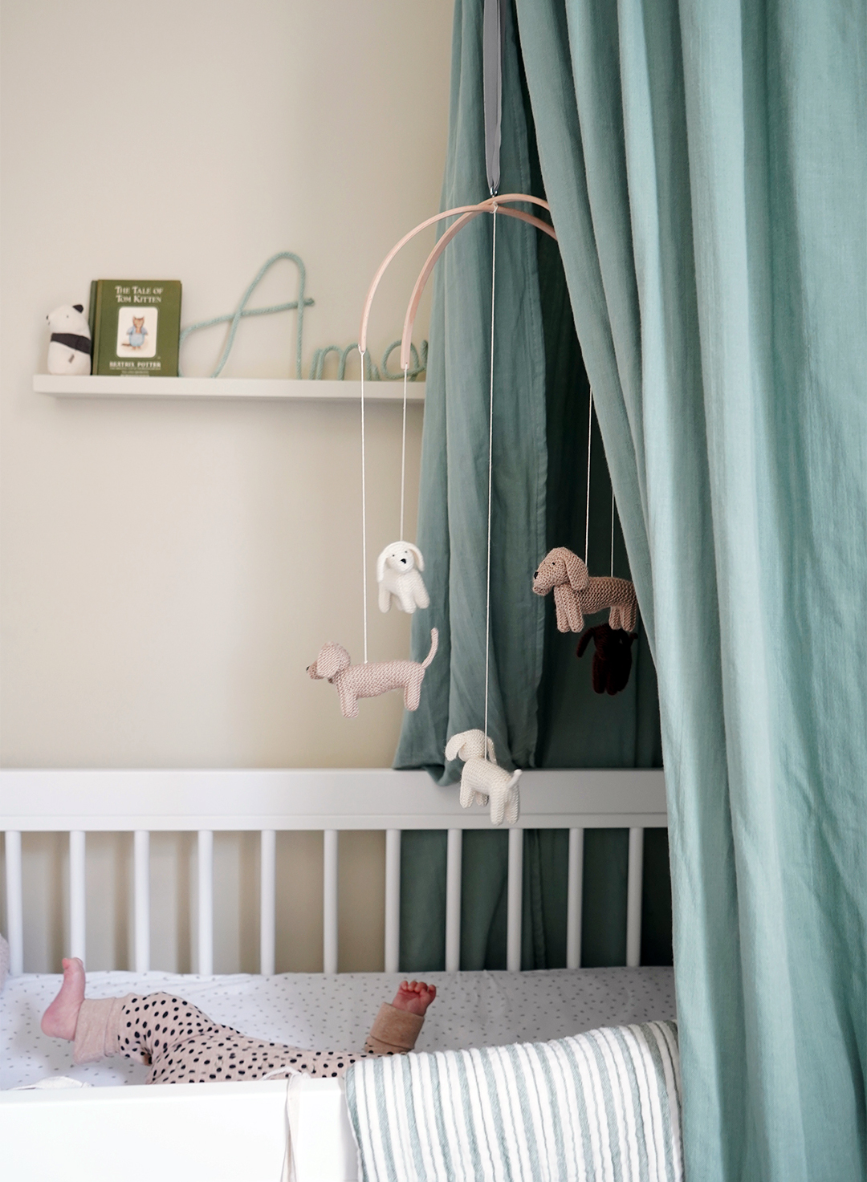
Confirm or deny: the green book at (135, 326) is wider than 0.05 m. Write 1 for yes and 0 for no.
1
Before I go further, how long is the white wall shelf at (217, 387), in m? Number only.
0.52
How long is the white hanging string at (490, 485) please, in m? Number only.
0.60
